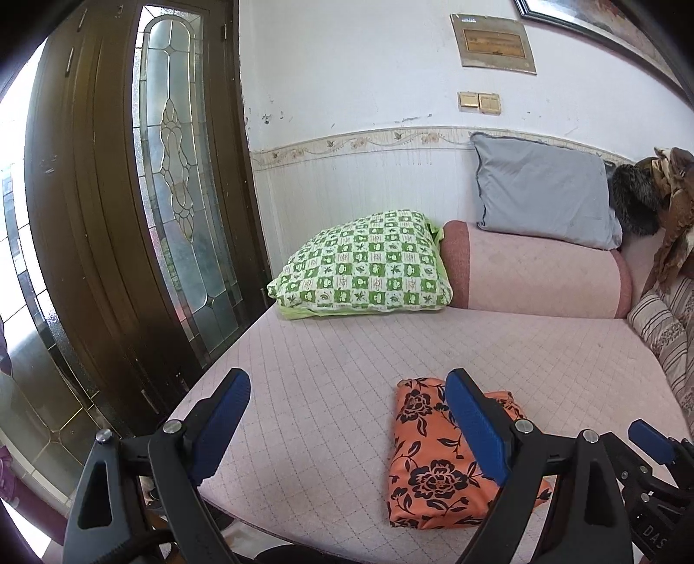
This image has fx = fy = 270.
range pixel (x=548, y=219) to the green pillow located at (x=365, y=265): 69.2 cm
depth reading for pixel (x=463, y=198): 93.9 cm
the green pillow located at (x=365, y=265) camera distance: 74.3 cm
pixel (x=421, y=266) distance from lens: 72.5 cm
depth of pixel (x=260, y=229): 123.3 cm
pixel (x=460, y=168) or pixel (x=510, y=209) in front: Pixel (x=510, y=209)
